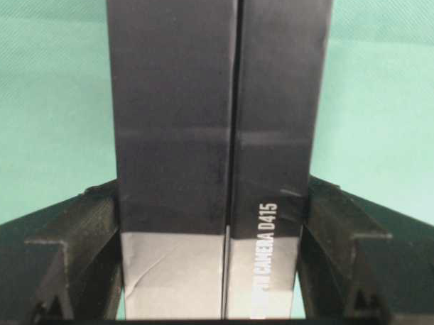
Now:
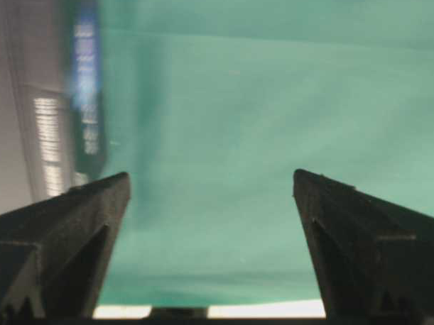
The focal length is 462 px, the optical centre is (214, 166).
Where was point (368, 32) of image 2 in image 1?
out of view
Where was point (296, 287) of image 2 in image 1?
out of view
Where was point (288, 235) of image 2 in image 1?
out of view
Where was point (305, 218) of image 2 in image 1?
on the gripper
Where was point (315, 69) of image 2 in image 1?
out of view
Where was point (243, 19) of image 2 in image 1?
out of view
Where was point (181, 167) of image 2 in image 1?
hidden
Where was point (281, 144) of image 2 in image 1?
out of view
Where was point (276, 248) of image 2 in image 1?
out of view
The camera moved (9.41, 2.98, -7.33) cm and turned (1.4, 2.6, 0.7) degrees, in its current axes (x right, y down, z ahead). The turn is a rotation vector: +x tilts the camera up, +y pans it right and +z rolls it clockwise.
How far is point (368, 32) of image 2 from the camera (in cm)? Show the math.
Match in image 1: out of view, so can't triangulate
Estimated depth ≈ 30.8 cm
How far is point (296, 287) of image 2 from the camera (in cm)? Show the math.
Match in image 1: out of view, so can't triangulate
Estimated depth ≈ 40.5 cm
